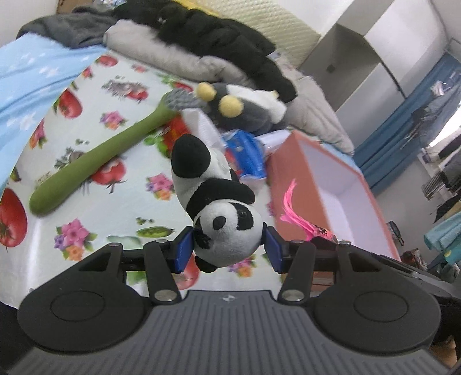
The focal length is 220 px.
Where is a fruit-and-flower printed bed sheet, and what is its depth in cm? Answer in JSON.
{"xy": [128, 203], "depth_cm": 29.7}
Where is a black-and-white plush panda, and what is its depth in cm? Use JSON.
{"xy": [228, 226], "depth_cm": 13.0}
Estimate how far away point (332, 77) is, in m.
2.014
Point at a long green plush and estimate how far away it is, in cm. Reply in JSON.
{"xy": [55, 189], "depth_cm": 21.6}
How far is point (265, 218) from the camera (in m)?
0.434
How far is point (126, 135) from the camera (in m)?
0.348
